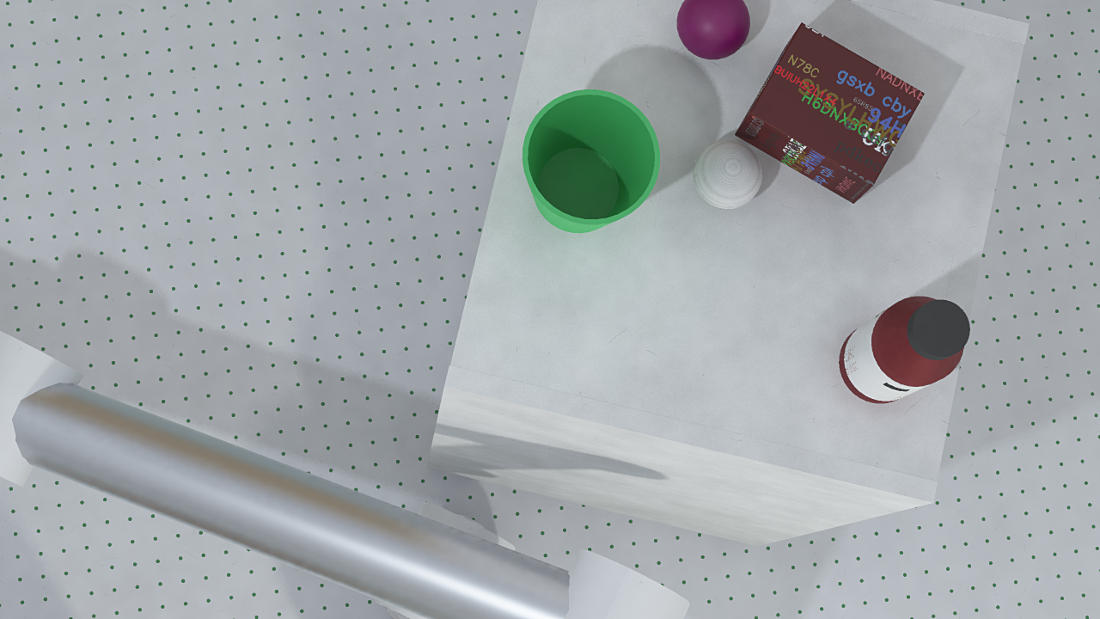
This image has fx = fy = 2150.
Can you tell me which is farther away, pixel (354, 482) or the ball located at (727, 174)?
pixel (354, 482)
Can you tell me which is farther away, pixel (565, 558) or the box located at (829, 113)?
pixel (565, 558)
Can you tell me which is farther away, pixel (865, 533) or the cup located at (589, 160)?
pixel (865, 533)
